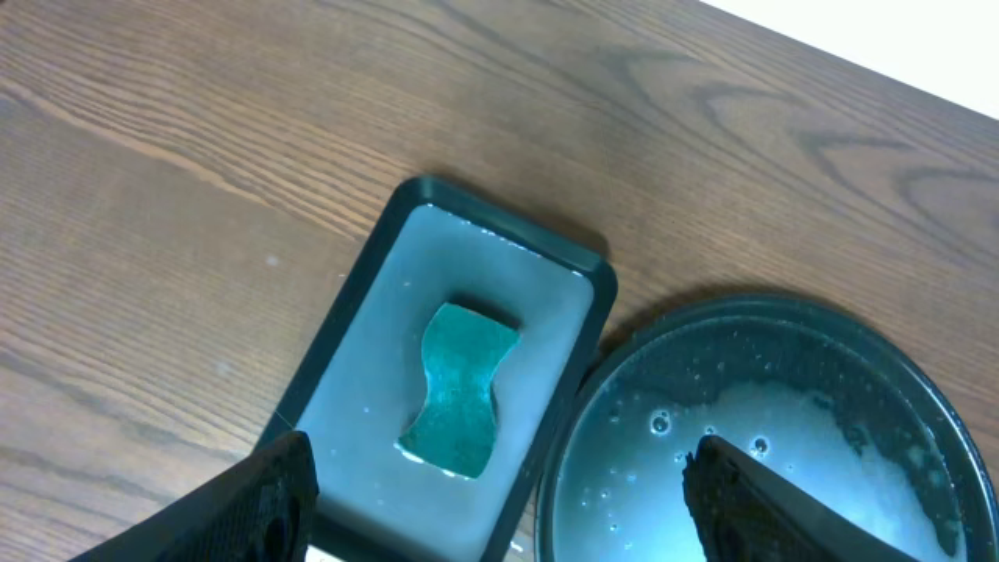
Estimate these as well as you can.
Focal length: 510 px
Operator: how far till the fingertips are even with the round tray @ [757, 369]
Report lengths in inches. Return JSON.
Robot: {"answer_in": 10.7}
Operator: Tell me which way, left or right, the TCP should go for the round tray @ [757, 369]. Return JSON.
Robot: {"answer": "right"}
